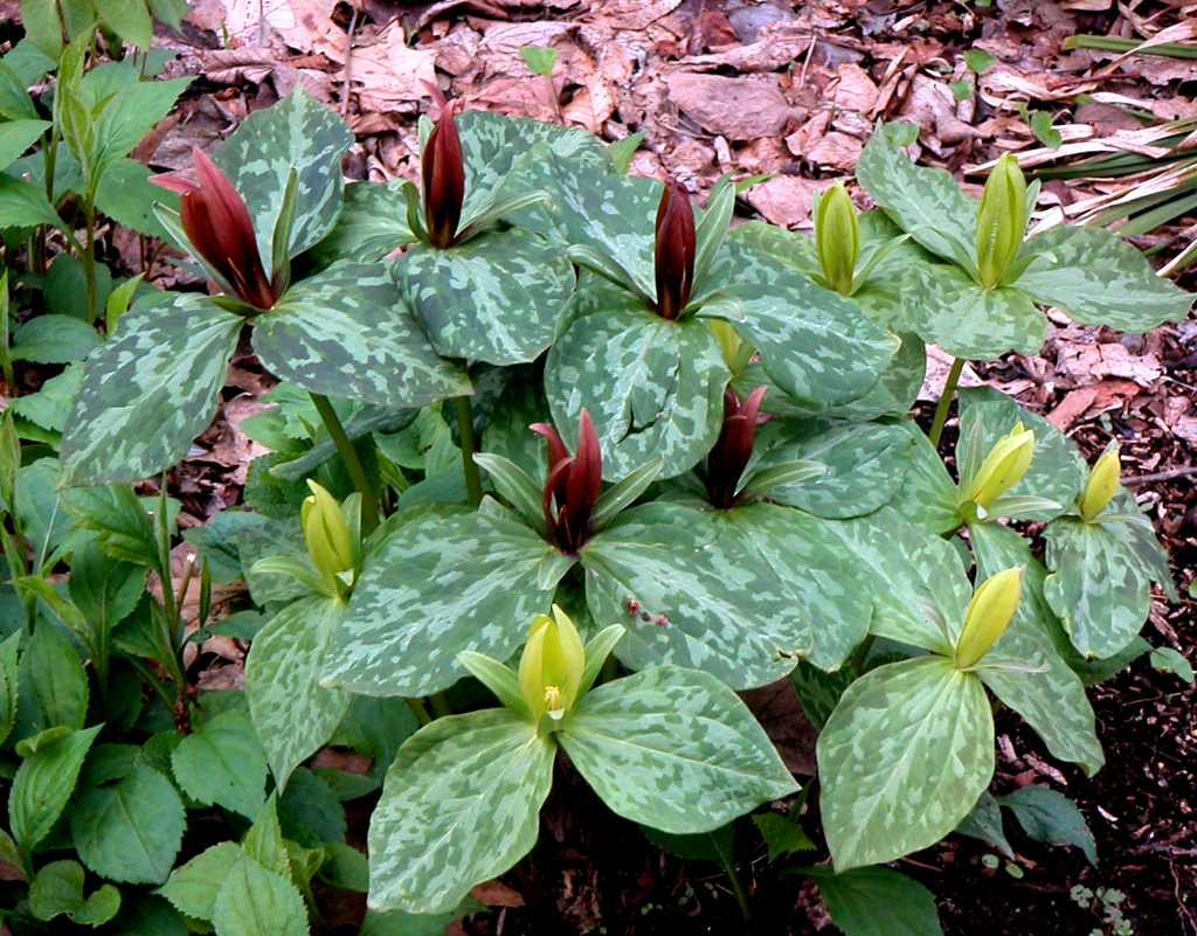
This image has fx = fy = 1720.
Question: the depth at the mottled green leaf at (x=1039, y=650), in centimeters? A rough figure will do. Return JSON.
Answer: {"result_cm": 71}

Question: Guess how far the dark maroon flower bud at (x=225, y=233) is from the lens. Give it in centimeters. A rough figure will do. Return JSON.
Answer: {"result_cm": 69}

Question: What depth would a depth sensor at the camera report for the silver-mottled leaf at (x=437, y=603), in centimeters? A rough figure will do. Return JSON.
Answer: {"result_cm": 68}

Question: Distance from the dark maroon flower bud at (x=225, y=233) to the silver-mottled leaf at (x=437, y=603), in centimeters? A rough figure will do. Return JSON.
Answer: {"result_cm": 17}

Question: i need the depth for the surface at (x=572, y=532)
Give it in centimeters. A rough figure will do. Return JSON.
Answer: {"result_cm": 70}

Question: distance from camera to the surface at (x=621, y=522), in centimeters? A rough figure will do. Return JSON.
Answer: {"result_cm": 71}

